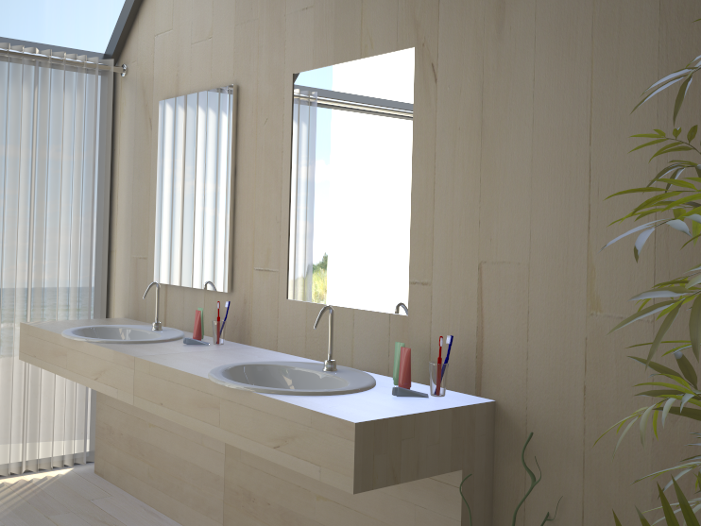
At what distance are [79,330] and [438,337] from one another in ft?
5.93

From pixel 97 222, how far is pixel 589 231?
9.19ft

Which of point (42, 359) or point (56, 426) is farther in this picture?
point (56, 426)

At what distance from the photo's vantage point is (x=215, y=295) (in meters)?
3.58

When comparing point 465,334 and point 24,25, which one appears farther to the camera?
point 24,25

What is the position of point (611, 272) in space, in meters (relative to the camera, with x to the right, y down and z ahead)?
(0.66, 0.02, 2.15)

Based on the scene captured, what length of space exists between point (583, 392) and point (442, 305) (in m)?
0.53

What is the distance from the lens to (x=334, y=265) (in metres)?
2.98

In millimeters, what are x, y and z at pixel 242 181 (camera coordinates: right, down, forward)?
(-447, -336, 3426)

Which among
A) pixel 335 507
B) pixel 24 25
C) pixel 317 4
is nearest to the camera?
pixel 335 507

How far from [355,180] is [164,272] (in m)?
1.36

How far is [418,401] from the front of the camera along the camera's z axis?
7.81 feet

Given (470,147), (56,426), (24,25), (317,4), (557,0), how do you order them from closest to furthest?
(557,0) < (470,147) < (317,4) < (56,426) < (24,25)

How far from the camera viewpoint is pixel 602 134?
7.10 feet

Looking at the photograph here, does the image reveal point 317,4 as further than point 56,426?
No

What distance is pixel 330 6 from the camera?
9.82 feet

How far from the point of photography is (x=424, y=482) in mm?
2463

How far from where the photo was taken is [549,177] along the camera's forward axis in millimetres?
2289

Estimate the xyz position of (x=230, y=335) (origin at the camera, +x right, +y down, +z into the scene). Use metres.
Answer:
(-0.50, 0.30, 3.49)

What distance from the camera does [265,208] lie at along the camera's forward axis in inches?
130

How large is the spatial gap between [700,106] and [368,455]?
115 cm

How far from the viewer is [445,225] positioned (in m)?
2.58

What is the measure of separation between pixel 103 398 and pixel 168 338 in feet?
3.01
